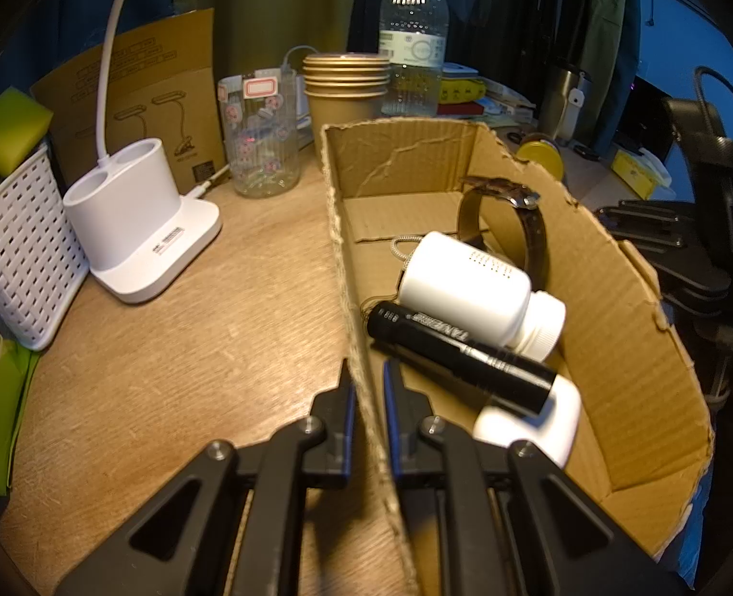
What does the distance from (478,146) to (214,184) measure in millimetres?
235

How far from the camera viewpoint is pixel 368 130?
0.19 metres

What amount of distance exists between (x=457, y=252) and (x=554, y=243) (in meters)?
0.07

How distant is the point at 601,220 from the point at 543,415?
14.0cm

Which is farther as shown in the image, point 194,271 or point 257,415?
point 194,271

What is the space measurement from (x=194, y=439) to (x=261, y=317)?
7.5 centimetres

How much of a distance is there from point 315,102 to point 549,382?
9.56 inches

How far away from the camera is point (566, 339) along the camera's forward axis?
0.14m

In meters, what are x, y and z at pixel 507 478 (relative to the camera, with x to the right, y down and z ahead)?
(0.038, 0.049, 0.062)

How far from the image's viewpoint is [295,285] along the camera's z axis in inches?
6.69

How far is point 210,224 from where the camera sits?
0.607 feet

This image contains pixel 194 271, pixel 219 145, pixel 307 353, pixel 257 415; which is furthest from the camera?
pixel 219 145

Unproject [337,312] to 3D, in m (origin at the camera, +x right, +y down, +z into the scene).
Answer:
(-0.016, 0.008, 0.159)

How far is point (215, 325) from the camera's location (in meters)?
0.15

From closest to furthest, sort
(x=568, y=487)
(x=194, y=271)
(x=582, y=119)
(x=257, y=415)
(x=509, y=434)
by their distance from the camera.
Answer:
(x=568, y=487)
(x=509, y=434)
(x=257, y=415)
(x=194, y=271)
(x=582, y=119)

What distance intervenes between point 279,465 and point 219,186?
26.2cm

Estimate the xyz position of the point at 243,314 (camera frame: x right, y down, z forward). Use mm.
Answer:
(-68, 9, 155)

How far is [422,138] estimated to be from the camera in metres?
0.20

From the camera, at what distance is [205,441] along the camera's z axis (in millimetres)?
108

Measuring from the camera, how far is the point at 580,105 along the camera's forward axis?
0.32 m

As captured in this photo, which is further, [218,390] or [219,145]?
[219,145]

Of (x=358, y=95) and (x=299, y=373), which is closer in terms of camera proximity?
(x=299, y=373)

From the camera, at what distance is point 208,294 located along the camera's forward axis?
161mm
